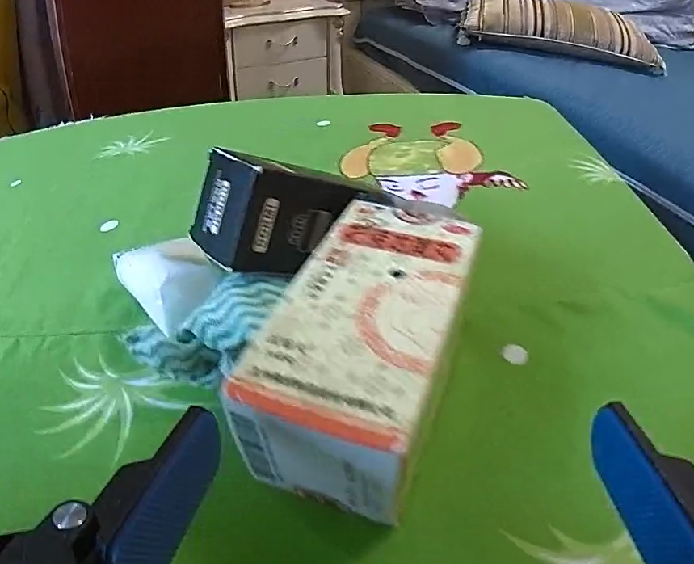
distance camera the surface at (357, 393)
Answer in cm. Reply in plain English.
In this image, the depth of the surface at (357, 393) is roughly 12.5 centimetres.

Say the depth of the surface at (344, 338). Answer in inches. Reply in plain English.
Relative to the camera, the surface at (344, 338) sits at a depth of 5.5 inches.

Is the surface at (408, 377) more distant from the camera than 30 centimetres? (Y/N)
N

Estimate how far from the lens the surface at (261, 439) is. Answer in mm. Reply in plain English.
Looking through the camera, the surface at (261, 439) is about 133 millimetres away.

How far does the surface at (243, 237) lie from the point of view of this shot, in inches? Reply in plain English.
In this image, the depth of the surface at (243, 237) is roughly 6.9 inches.

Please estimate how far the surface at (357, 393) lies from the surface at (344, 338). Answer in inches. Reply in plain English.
The actual distance between the surface at (357, 393) and the surface at (344, 338) is close to 0.7 inches.

